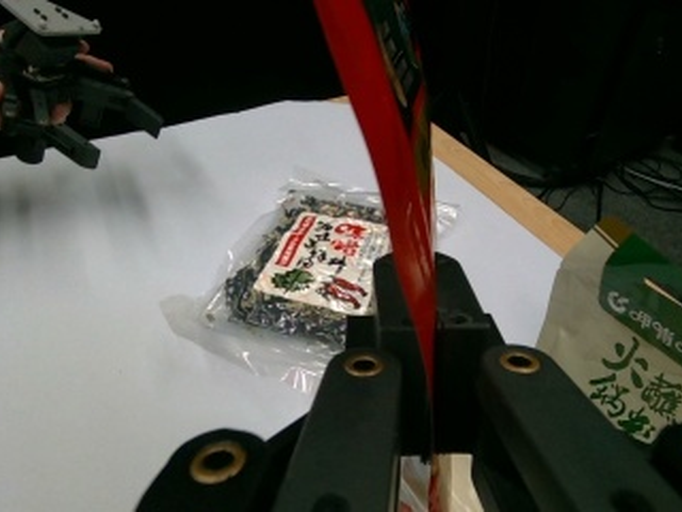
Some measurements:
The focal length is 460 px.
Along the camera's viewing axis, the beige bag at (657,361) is 211 mm out.
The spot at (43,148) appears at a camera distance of 493 mm.
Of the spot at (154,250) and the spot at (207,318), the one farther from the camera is the spot at (154,250).
